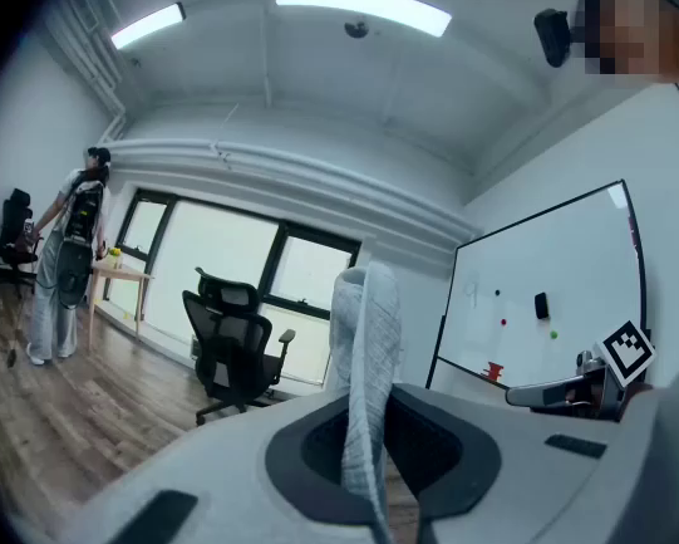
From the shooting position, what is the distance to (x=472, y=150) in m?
1.853

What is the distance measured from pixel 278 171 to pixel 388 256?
4.379ft

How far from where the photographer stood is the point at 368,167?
6.276ft

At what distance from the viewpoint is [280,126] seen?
6.371 feet

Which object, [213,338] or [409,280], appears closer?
[213,338]

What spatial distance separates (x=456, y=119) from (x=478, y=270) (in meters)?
1.883

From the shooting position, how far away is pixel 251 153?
1442mm

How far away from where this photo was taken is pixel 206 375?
3.114 ft

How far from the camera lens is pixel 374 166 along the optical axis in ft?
6.306

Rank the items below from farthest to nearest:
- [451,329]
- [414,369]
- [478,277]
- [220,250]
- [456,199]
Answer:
[220,250] > [456,199] > [414,369] > [451,329] > [478,277]

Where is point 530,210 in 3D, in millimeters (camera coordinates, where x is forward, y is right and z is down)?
(948, 1351, -492)

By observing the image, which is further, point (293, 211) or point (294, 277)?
point (294, 277)

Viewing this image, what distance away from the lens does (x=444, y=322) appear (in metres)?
1.253

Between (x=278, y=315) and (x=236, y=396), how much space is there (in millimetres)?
1140

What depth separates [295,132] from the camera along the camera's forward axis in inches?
76.34

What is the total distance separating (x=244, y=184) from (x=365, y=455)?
7.842 feet

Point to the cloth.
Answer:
[368,346]

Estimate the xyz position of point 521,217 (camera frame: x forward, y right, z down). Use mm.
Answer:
(1024, 1334, -446)
